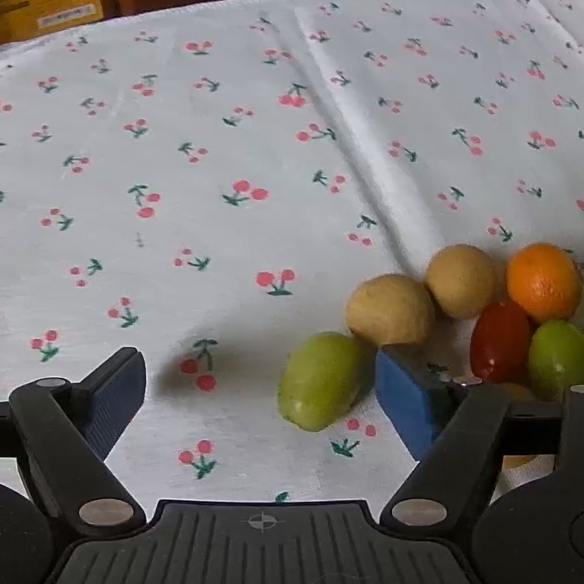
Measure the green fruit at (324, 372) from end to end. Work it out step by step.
True size: about 3.1 cm
Opposite edges: (304, 429), (339, 333)
Size in pixels = sqrt((339 - 304)^2 + (429 - 333)^2) = 102 px
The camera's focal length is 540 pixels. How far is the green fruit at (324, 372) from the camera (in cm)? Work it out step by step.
Depth = focal length * true size / size in pixels = 540 * 3.1 / 102 = 16.4 cm
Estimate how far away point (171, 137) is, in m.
0.247
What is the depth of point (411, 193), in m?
0.224
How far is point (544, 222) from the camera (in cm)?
21.7
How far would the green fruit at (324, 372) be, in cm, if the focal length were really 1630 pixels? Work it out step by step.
Depth = focal length * true size / size in pixels = 1630 * 3.1 / 102 = 49.5 cm
